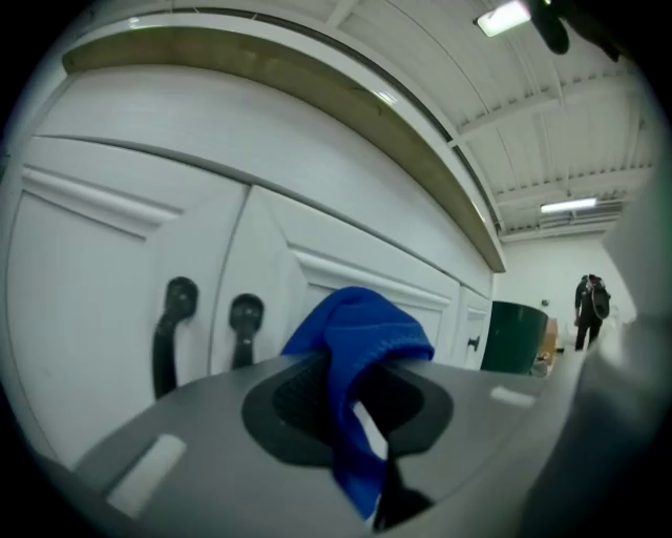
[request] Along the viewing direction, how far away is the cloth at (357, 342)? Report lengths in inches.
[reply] 3.3
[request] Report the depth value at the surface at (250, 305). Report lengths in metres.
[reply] 0.077
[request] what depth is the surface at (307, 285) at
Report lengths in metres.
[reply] 0.099
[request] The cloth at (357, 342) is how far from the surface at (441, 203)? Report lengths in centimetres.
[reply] 21.4
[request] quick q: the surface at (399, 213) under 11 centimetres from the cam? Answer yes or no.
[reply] no
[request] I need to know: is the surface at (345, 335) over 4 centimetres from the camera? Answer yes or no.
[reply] yes
